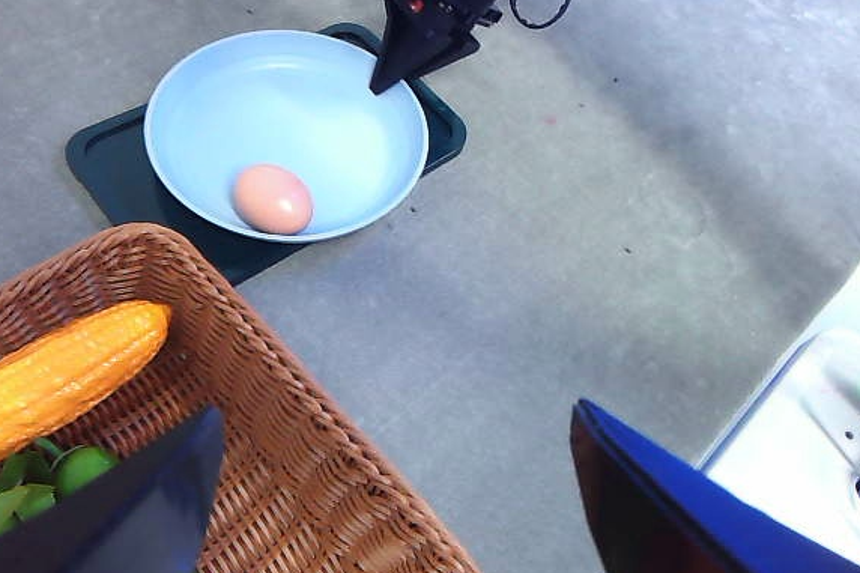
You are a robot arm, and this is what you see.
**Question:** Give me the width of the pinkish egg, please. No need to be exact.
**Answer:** 52 mm

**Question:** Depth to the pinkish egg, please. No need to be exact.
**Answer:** 451 mm

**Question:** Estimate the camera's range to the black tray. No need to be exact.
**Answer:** 491 mm

